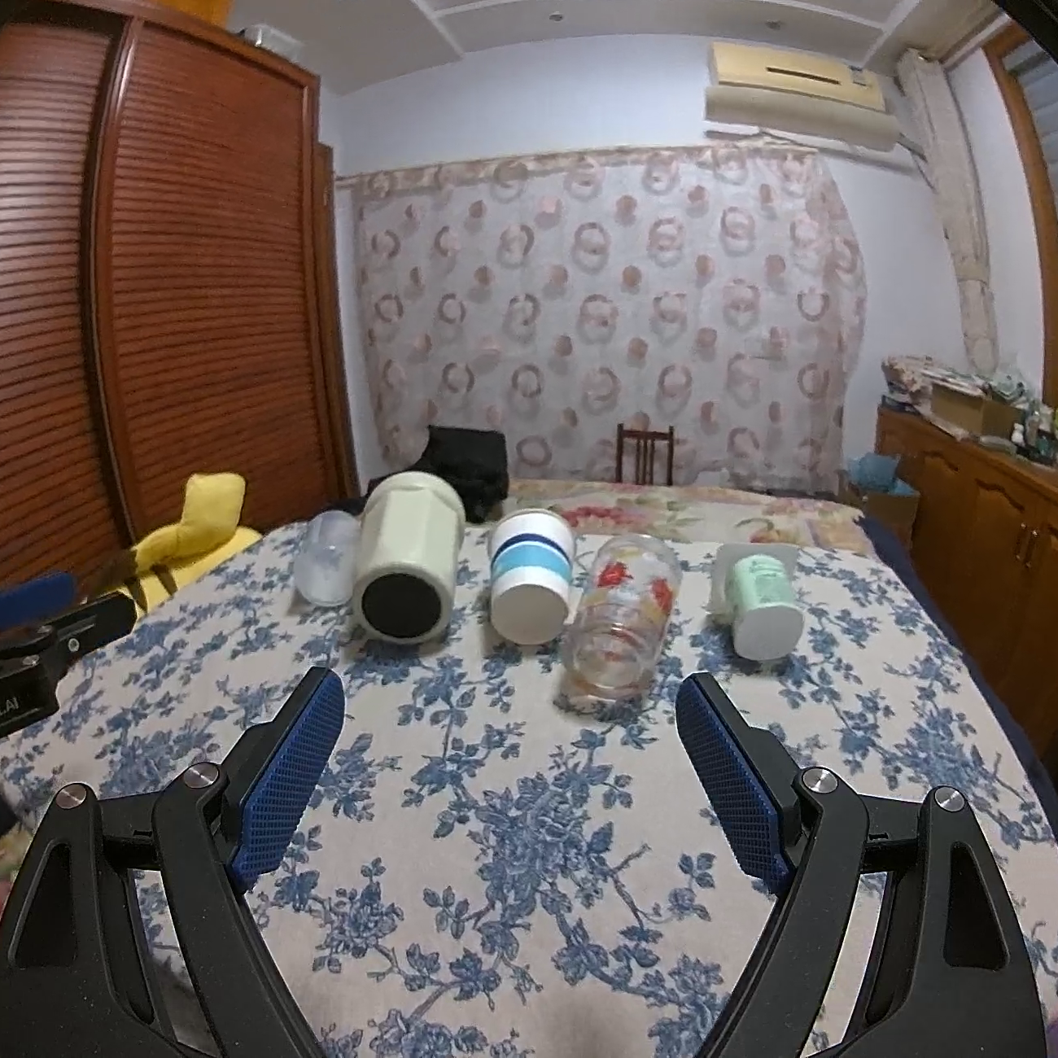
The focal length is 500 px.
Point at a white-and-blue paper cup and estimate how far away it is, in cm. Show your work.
Position in the image: (530, 548)
Edges: (491, 577), (571, 577)
Span in pixels = 571 - 491 = 80 px
True span ~ 5.3 cm
Distance from the camera = focal length * true span / span in pixels = 500 * 5.3 / 80 = 33.1 cm
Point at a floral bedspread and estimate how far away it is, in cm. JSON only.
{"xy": [507, 872], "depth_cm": 17.6}
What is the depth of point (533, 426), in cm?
218.7
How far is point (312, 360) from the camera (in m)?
1.28
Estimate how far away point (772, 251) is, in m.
1.61
